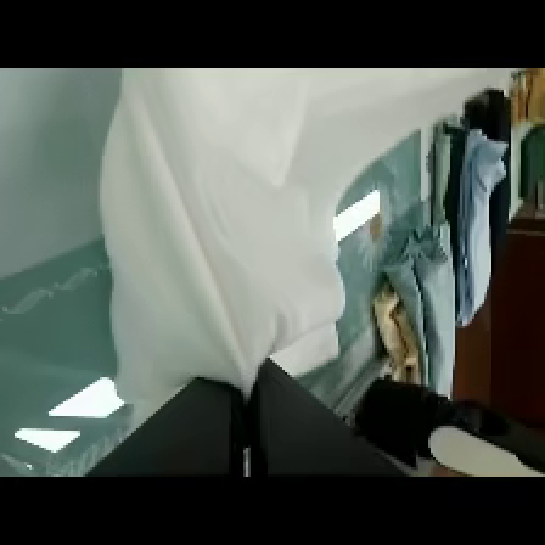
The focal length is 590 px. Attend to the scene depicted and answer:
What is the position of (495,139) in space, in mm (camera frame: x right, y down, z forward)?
(436, -256, 1053)

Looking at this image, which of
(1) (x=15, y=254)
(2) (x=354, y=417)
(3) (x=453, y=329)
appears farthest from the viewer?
(3) (x=453, y=329)

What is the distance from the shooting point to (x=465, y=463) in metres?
0.603

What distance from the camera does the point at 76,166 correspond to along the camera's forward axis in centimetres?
34.5

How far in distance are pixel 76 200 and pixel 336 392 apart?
0.441 metres

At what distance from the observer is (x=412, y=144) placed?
2.719 ft

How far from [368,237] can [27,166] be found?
0.491 m

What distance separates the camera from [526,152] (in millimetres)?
1606

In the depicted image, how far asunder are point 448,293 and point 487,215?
0.690 feet

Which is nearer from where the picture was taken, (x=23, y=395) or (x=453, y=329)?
(x=23, y=395)

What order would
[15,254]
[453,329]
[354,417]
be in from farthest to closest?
[453,329], [354,417], [15,254]

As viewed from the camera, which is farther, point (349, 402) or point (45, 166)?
point (349, 402)

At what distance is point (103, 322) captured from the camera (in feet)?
1.235

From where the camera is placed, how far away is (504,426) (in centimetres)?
61.7

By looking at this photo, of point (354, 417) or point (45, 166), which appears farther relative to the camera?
point (354, 417)

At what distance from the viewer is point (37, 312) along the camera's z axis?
33.4 centimetres

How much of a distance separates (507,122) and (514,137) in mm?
389

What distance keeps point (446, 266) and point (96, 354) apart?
0.611 m

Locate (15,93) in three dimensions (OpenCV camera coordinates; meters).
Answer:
(-0.125, -0.099, 0.307)

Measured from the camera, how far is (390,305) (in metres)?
0.764

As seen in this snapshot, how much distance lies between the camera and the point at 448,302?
0.861 meters

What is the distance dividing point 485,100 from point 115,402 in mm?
944

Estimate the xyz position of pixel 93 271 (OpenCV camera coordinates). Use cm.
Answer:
(-10.0, -0.7, 36.5)
